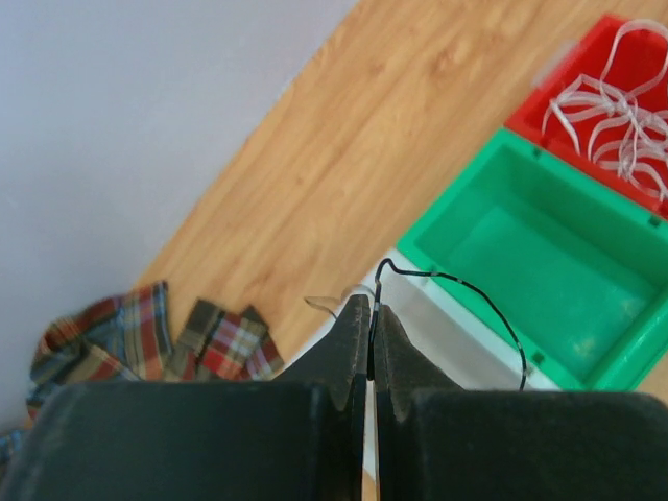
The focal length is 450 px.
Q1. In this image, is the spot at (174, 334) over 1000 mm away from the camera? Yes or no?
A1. No.

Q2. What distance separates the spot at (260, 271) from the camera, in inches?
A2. 18.1 in.

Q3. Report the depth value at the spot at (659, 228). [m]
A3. 0.259 m.

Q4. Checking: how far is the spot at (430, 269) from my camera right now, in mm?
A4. 309 mm.

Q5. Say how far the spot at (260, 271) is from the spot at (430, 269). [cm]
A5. 20.7 cm.

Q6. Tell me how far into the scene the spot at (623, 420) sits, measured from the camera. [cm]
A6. 3.1 cm.

